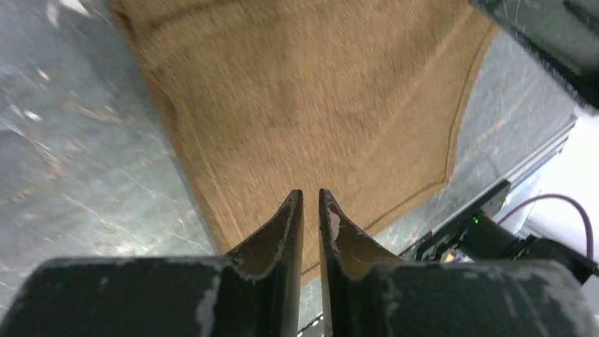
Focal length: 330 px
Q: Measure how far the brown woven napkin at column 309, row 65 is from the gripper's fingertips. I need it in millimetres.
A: 68 mm.
